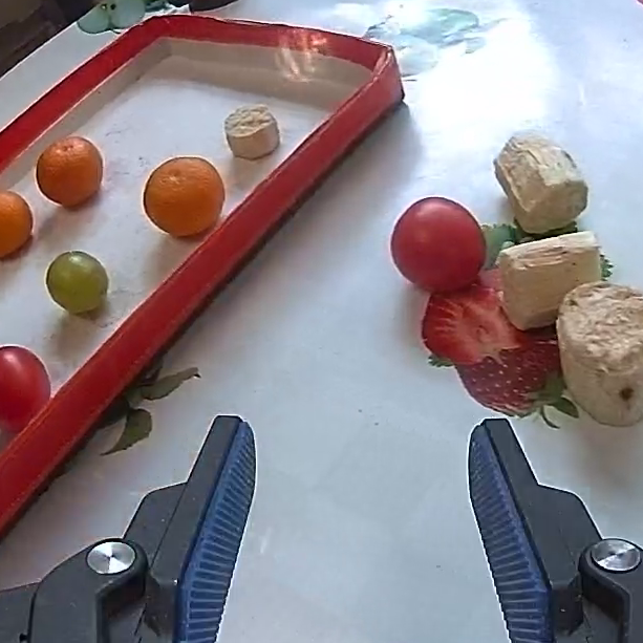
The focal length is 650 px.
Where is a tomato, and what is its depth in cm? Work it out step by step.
Pixel: (435, 234)
Opposite edges: (396, 223), (482, 267)
Size in the image = √((482 - 396)² + (267 - 223)²) = 97 px
Physical size ≈ 3.3 cm
Distance from the camera = focal length · physical size / size in the image = 650 · 3.3 / 97 = 22.1 cm
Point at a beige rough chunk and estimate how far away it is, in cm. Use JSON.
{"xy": [604, 324], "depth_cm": 17.3}
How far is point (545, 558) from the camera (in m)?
0.08
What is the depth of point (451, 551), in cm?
16.6
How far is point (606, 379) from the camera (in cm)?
16.5
